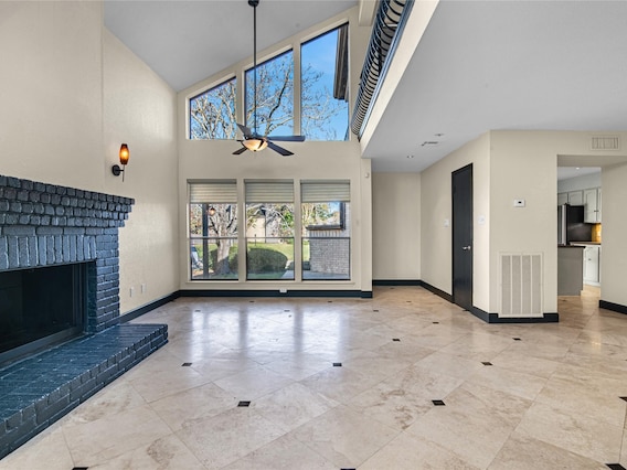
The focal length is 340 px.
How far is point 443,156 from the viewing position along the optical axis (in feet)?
20.5

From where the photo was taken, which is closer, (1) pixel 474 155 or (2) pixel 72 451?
(2) pixel 72 451

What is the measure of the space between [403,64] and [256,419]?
9.90 ft

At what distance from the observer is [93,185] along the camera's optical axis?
3.71 meters

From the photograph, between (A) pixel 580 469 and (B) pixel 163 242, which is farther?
(B) pixel 163 242

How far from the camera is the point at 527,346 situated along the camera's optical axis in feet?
12.4

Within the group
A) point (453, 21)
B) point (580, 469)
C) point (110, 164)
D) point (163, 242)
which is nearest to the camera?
point (580, 469)

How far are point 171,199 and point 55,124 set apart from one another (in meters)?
3.42

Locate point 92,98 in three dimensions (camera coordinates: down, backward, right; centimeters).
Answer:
(-143, -367, -232)

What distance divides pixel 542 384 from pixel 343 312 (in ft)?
10.00

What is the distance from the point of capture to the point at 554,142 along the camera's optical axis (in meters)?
4.69

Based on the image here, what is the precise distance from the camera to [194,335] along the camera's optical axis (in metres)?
4.36

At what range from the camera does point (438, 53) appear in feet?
8.44

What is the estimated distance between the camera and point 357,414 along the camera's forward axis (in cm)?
242

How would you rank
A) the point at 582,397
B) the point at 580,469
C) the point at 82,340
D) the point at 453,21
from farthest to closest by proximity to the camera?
the point at 82,340
the point at 582,397
the point at 453,21
the point at 580,469

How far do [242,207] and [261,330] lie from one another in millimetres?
2994

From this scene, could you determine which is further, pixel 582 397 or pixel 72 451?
pixel 582 397

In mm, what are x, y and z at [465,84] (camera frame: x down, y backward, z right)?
(-1415, -3140, 1429)

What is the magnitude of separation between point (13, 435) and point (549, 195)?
6043mm

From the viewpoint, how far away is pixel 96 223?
3635 millimetres

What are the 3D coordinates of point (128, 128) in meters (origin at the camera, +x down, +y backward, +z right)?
(-1.54, -5.03, -2.67)

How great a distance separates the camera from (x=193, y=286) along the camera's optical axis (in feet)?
22.6

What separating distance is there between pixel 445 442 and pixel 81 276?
3.78 meters
